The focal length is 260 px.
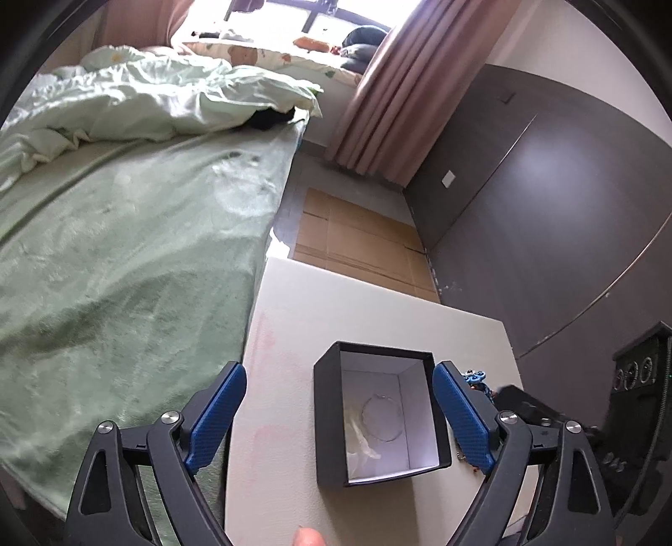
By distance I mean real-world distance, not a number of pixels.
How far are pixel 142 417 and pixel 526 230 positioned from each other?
3.513ft

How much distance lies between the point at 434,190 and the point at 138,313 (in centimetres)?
151.5

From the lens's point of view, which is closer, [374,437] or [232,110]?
[374,437]

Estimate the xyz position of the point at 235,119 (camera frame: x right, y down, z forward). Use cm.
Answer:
(-23.6, -39.8, 46.5)

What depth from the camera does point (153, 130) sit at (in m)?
0.348

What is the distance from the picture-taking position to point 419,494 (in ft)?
0.632

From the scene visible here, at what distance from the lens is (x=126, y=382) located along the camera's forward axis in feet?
0.508

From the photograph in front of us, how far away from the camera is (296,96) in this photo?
0.556m

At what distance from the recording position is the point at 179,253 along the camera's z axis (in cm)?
24.9

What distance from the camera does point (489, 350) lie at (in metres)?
0.365

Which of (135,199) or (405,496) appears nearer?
(405,496)

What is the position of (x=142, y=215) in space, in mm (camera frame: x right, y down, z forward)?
(-257, -101, 258)

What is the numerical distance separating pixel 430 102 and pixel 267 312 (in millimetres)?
1588

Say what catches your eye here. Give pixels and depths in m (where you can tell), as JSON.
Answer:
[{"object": "thin silver hoop", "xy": [381, 418]}, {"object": "white table", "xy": [303, 319], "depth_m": 0.271}, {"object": "clear plastic bag", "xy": [357, 437]}, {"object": "dark wardrobe wall", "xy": [546, 210], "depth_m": 0.645}]

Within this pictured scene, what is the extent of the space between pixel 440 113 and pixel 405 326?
1553 millimetres

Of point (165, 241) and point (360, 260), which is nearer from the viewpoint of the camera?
point (165, 241)

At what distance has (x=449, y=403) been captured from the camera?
0.302ft

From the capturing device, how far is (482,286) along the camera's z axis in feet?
2.967
